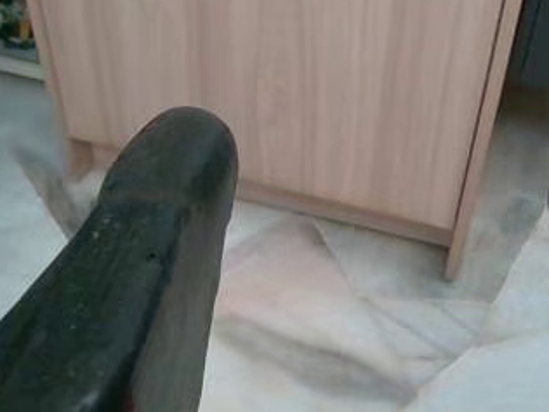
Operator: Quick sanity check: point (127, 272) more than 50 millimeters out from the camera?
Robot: Yep.
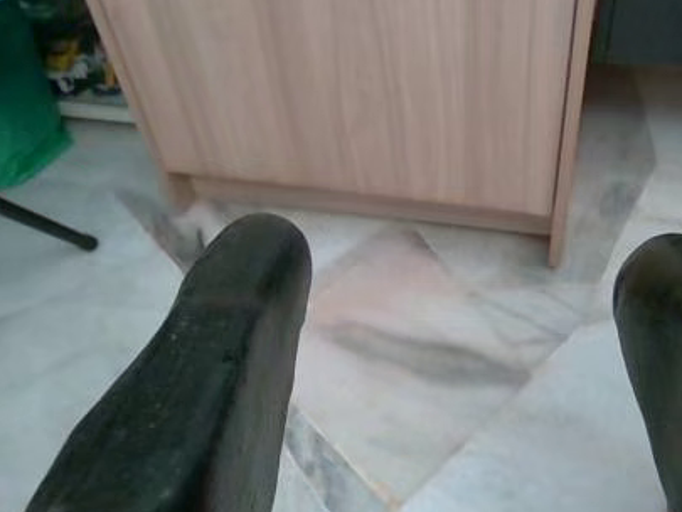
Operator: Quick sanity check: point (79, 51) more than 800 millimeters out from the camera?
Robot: Yep.
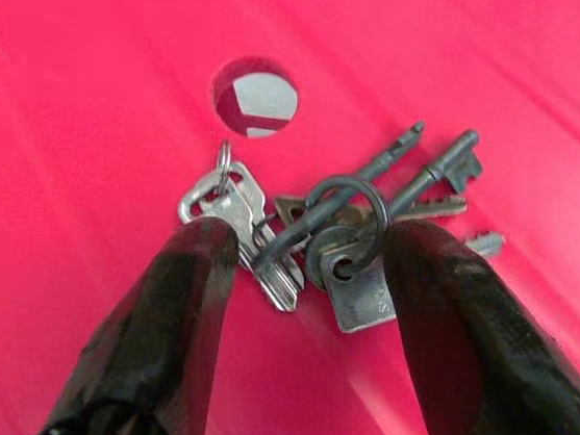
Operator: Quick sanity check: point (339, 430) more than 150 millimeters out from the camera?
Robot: Nope.
